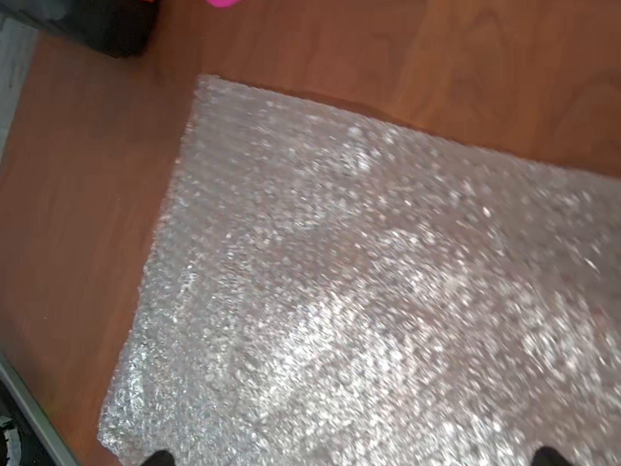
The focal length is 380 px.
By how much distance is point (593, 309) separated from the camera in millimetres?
158

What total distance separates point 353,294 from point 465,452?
10.0 centimetres

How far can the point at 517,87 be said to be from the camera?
19.1cm

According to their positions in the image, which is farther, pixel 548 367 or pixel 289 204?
pixel 289 204

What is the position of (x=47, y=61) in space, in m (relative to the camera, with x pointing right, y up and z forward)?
(-0.298, 0.182, 0.494)

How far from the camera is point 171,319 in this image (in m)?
0.32

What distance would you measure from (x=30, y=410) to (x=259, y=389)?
0.31m

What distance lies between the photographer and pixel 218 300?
0.29m

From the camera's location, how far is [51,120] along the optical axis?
18.61 inches

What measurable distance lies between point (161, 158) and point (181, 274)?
3.92 inches

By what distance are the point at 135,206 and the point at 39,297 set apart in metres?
0.18

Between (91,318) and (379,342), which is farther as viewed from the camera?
(91,318)

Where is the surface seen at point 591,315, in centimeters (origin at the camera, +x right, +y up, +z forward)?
(13.0, -3.5, 15.8)

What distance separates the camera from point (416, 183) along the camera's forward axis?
21.5 cm

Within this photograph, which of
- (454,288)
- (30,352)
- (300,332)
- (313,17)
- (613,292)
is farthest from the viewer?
(30,352)

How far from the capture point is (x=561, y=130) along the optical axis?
17.6cm

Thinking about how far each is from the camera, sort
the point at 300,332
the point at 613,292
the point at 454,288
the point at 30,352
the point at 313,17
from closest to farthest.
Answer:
1. the point at 613,292
2. the point at 454,288
3. the point at 300,332
4. the point at 313,17
5. the point at 30,352

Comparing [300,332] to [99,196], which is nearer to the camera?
[300,332]

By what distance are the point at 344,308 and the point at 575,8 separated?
0.631 ft

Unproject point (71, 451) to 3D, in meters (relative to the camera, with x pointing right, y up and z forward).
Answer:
(-0.224, -0.196, 0.383)

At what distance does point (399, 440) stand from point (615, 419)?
4.13 inches

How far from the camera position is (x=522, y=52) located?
0.19 meters

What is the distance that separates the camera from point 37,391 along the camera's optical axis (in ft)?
1.40
